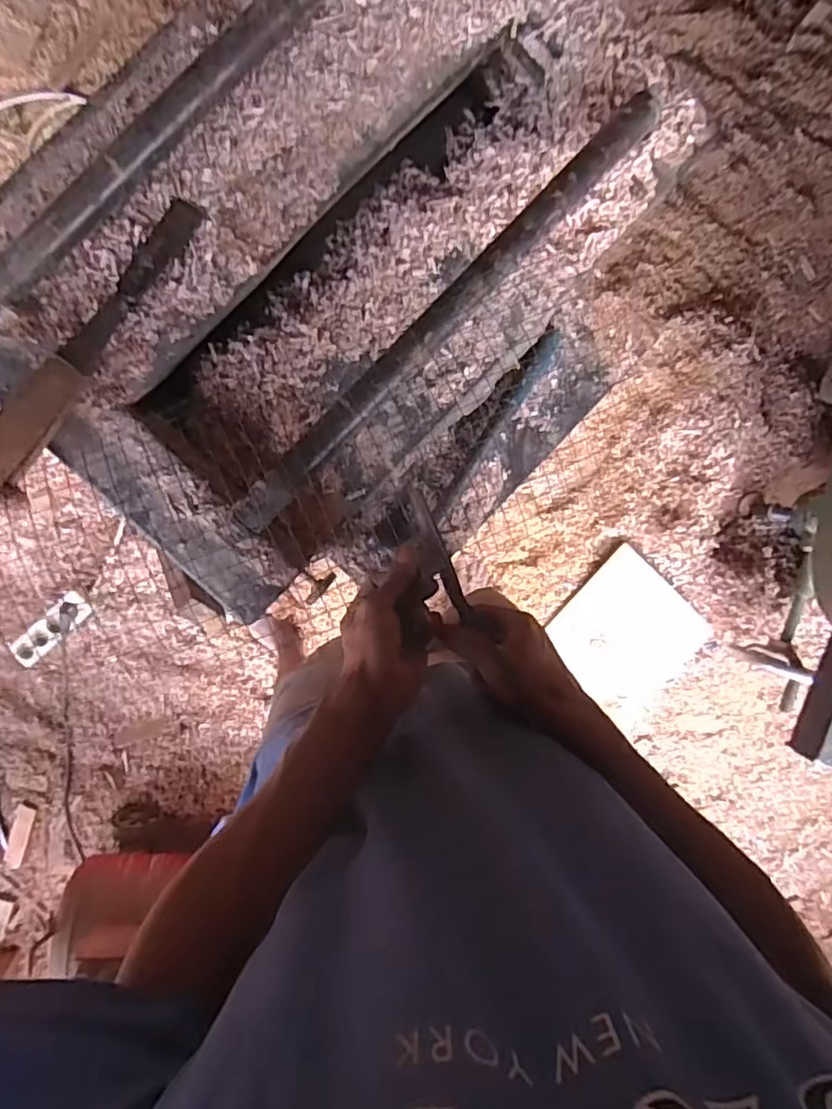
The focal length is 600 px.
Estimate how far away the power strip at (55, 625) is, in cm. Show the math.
Edges: (16, 661), (84, 598)
Actual span ≈ 19.3 cm
Apparent span = √((84 − 16)² + (661 − 598)²) = 93 px
Depth = focal length × actual span ÷ apparent span = 600 × 19.3 ÷ 93 = 124.5 cm
